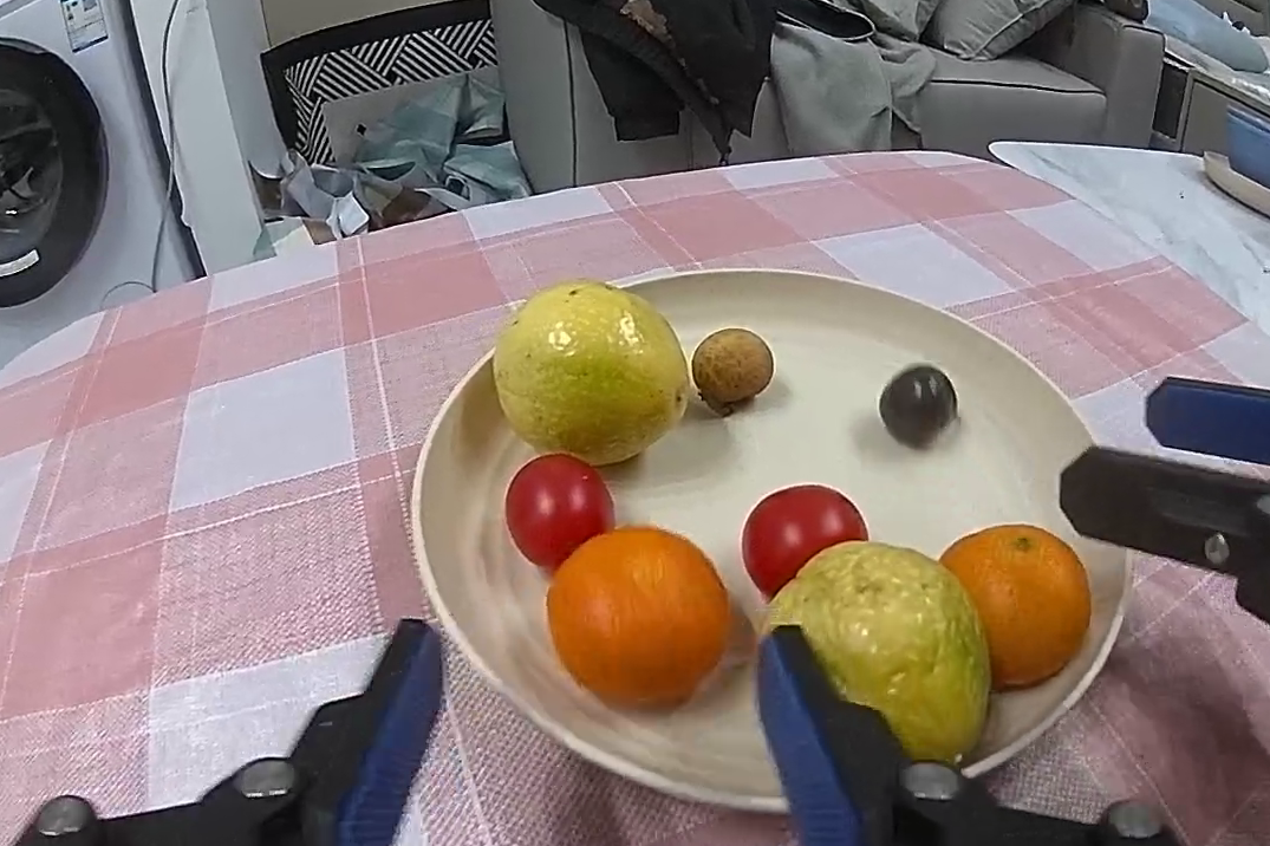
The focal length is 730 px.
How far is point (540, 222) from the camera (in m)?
0.37
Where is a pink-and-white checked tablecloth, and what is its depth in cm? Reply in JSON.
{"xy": [147, 464], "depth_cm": 23.9}
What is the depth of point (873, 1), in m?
1.05
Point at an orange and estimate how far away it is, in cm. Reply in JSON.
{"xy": [637, 617], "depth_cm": 14.3}
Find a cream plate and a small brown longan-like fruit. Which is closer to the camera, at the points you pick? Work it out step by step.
Cream plate: at (1033, 405), depth: about 20.4 cm
Small brown longan-like fruit: at (731, 370), depth: about 22.6 cm
Comparison: 20.4 < 22.6
Answer: cream plate
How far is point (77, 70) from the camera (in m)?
0.81
